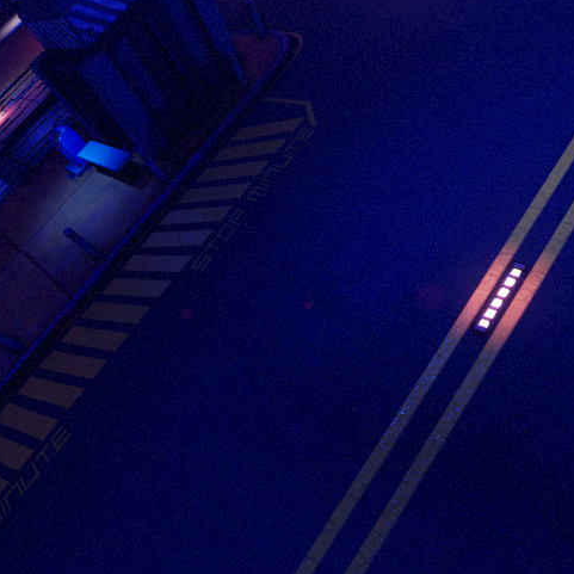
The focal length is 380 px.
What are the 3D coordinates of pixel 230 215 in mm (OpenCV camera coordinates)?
(-1313, -1622, 8759)

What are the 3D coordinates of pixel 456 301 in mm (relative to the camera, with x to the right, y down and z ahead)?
(2493, 229, 5908)

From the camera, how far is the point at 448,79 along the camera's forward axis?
851 cm

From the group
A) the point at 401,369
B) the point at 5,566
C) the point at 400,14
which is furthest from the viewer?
the point at 400,14

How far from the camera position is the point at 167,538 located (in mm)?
5426

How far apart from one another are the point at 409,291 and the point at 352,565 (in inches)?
153

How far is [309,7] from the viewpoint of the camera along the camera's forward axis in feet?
41.1

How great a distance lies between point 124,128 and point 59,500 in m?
9.10

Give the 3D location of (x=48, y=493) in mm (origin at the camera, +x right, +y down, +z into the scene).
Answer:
(-4442, 3836, 6544)

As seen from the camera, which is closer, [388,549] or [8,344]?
[388,549]

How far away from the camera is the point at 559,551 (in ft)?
13.4

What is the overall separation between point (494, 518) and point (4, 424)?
9331 millimetres

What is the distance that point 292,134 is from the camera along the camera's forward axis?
9.48m

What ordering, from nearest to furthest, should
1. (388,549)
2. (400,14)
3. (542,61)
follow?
1. (388,549)
2. (542,61)
3. (400,14)

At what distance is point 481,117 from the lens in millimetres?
7635

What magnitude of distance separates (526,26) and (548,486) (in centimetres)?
872

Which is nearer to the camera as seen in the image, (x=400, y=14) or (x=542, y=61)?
(x=542, y=61)

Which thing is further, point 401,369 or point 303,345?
point 303,345

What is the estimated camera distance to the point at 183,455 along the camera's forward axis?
19.9ft

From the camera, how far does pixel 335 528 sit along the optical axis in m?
4.83

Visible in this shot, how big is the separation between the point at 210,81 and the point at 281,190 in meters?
5.22

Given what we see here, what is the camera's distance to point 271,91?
1084 centimetres

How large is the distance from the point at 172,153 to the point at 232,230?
393 cm
